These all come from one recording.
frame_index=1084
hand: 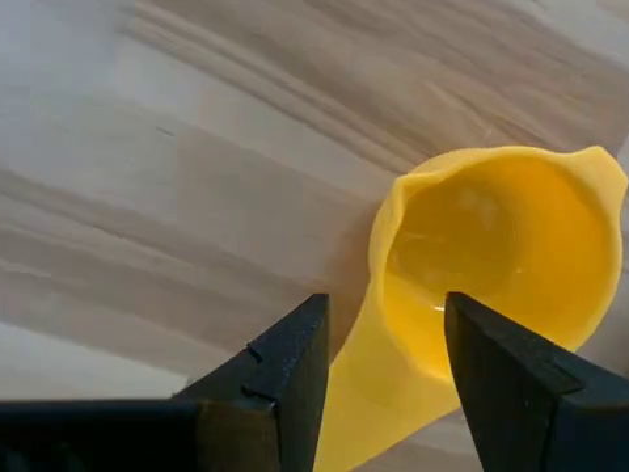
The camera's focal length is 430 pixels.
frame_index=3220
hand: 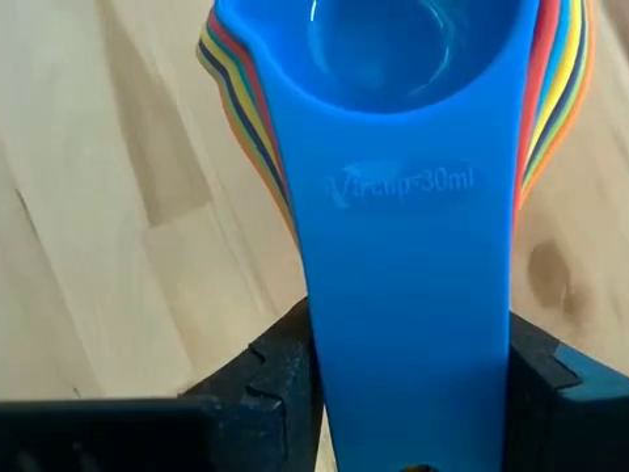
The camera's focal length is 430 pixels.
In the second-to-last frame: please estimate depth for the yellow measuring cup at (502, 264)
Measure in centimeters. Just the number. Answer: 14.9
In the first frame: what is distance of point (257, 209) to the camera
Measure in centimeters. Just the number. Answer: 14.8
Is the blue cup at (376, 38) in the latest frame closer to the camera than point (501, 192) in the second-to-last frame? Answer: Yes.
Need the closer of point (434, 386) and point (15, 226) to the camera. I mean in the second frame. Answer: point (434, 386)
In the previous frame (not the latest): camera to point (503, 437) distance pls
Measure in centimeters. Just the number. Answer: 7.2
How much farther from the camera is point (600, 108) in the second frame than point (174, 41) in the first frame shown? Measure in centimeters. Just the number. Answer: 3.1
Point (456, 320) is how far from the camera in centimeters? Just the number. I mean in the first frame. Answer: 9.2
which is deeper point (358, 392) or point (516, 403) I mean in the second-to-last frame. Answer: point (358, 392)
